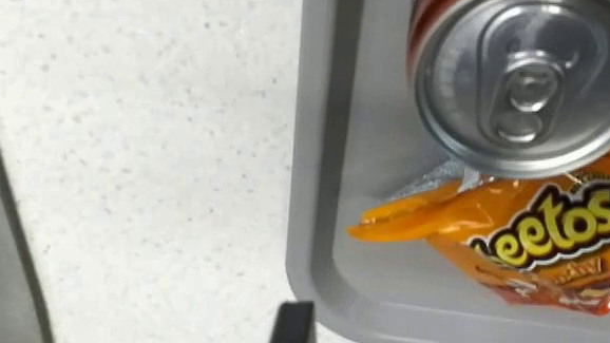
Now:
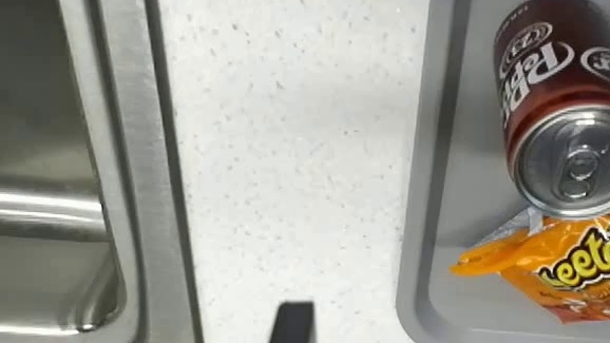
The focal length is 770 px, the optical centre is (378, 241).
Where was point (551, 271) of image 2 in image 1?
[487, 245]
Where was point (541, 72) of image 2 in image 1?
out of view
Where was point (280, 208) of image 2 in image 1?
[124, 130]
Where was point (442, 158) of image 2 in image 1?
[346, 72]
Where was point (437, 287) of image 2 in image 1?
[343, 248]
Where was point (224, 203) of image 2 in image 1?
[45, 118]
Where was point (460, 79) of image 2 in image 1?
out of view
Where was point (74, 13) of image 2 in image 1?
out of view
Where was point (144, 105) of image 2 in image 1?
out of view
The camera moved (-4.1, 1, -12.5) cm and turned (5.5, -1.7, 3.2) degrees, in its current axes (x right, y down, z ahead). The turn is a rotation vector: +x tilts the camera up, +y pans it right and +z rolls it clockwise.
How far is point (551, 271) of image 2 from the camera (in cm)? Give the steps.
In image 1: (487, 245)
Lens distortion: small
Corrected for the turn = (487, 245) rotated by (-5.5, 1.7, -3.2) degrees = (513, 313)
Disparity in y = 313 - 271 = 42 px
Pixels from centre = 313 - 241 = 72 px
Depth = (focal length * move down - pixels from centre * move ahead) / disparity = (770 * 1 - 72 * (-12.5)) / 42 = (770 - (-900)) / 42 = 1670 / 42 = 39.8 cm
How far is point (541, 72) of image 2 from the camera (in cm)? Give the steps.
In image 1: out of view, so can't triangulate
Depth: about 30.8 cm
